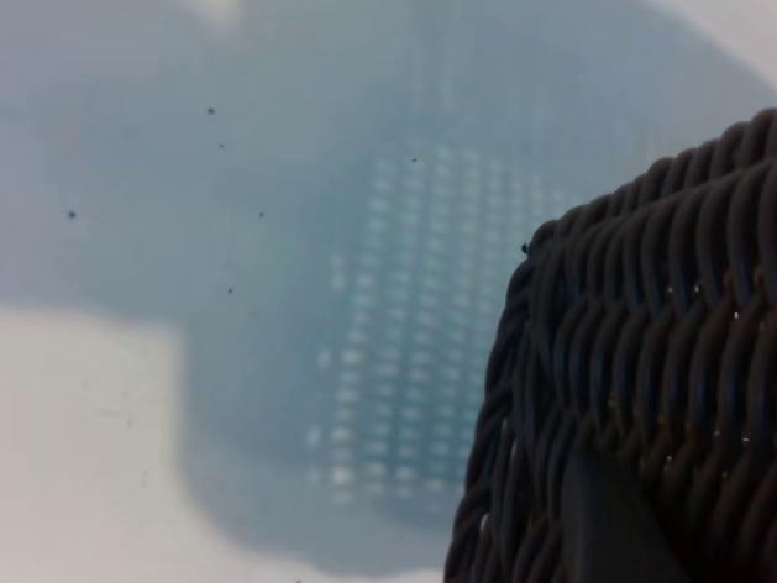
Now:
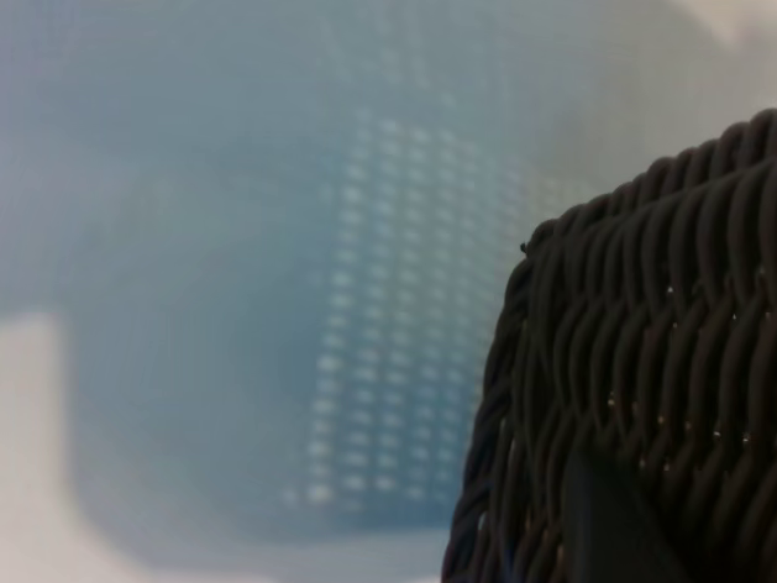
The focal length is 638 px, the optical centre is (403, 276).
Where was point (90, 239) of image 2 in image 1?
[531, 145]
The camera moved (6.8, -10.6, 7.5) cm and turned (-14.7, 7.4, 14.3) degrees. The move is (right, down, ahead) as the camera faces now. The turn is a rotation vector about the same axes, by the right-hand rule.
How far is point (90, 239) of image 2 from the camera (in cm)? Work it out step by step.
In image 1: (531, 145)
Lens distortion: small
Corrected for the turn = (531, 145) rotated by (14.7, -7.4, -14.3) degrees = (395, -55)
Shift in x = 395 − 90 = 305 px
Pixels from centre = 395 − 403 = -8 px
Depth = (focal length × move right − pixels from centre × move ahead) ÷ shift = (638 × 6.8 − (-8) × 7.5) ÷ 305 = (4338.4 − (-60)) ÷ 305 = 4398.4 ÷ 305 = 14.4 cm
